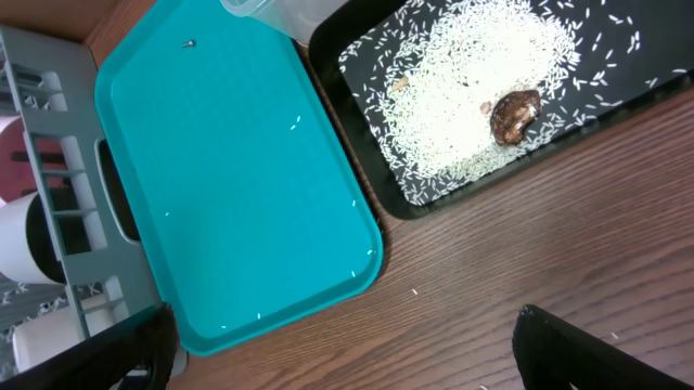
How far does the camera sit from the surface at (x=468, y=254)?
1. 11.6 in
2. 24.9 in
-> 1
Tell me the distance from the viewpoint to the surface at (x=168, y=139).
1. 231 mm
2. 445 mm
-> 2
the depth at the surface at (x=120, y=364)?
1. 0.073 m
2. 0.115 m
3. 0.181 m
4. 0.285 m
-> 1
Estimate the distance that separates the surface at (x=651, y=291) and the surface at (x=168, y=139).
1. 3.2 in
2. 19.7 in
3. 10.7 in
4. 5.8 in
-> 2
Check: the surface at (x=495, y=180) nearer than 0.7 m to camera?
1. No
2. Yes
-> 2
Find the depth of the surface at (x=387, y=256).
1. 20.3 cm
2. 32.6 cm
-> 2
